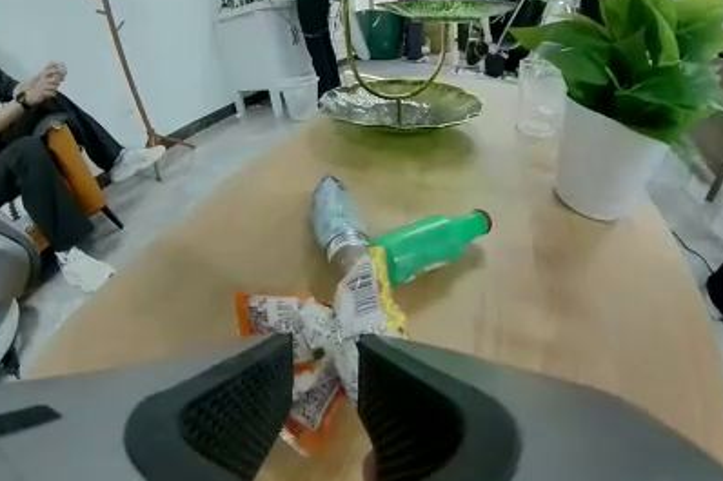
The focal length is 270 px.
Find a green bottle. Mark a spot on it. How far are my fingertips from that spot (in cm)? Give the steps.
Where the fingertips would meet: pixel (308, 330), depth ~ 10.7 cm
Green bottle: pixel (424, 245), depth ~ 17.1 cm
Ahead = object depth - fingertip depth = 17.1 - 10.7 = 6.4 cm
Right of the fingertips ~ 7.1 cm
Down from the fingertips ~ -2.4 cm
Distance = sqrt(ahead**2 + right**2 + down**2) = sqrt(6.4**2 + 7.1**2 + (-2.4)**2) = 9.9 cm
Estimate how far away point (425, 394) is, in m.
0.065
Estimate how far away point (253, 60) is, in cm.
183.7
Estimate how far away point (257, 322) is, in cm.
12.7
